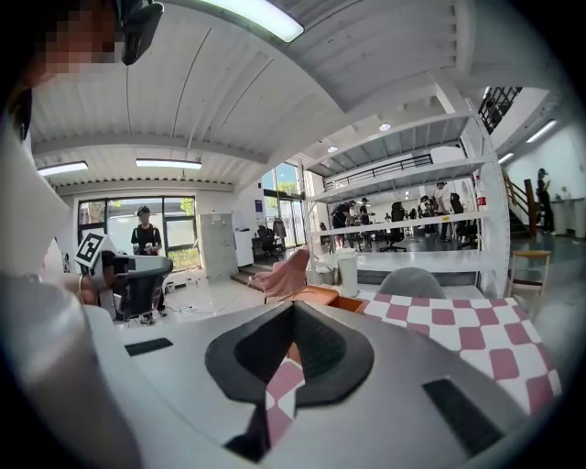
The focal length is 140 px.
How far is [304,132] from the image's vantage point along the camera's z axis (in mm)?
2185

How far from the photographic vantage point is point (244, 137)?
217.9 centimetres

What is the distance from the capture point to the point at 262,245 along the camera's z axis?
14.447 ft

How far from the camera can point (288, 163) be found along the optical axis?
273.98 inches

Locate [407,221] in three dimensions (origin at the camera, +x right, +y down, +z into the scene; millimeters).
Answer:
(973, -107, 992)

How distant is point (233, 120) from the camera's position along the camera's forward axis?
1691 millimetres

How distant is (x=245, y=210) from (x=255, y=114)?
130.49 inches

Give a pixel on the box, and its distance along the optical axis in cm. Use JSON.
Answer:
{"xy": [341, 300], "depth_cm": 41.7}

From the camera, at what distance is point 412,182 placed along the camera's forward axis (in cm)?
123.2

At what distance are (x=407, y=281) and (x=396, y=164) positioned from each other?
698.3 centimetres

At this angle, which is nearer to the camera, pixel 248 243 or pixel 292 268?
pixel 292 268

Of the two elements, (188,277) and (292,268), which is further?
(188,277)

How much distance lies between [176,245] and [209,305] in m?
2.383

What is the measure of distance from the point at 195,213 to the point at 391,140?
4748 millimetres

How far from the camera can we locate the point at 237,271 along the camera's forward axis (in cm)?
382.7

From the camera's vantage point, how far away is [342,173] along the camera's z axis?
1953 millimetres

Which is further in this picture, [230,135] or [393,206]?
[393,206]

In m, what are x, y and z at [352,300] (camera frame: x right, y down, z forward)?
(0.181, 0.213, 0.393)
